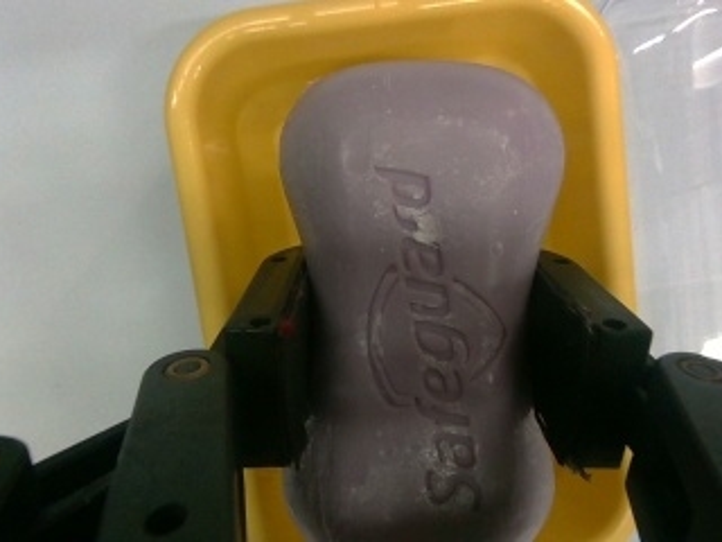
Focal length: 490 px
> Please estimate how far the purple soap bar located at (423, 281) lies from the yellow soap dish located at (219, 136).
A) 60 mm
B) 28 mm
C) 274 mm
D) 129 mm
A)
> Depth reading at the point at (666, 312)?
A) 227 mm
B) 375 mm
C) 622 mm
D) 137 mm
D)
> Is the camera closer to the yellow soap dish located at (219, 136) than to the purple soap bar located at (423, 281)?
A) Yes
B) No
B)
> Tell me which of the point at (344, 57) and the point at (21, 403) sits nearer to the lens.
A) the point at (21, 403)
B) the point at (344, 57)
B)
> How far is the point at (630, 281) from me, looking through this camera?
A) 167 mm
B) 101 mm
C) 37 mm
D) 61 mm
B)
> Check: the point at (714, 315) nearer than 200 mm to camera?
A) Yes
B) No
A)
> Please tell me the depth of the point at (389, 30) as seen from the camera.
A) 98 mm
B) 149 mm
A)
